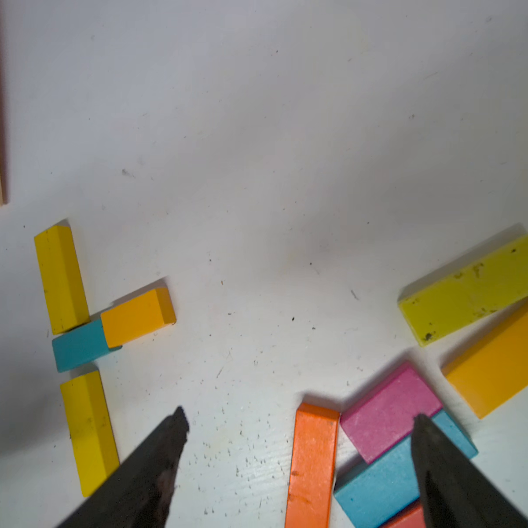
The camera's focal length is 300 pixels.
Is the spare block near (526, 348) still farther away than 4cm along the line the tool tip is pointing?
Yes
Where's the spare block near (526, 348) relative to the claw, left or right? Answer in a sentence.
The side of the gripper that the spare block near (526, 348) is on is the right.
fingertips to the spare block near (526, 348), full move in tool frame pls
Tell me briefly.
It's 13.6cm right, 3.0cm down and 7.0cm forward.
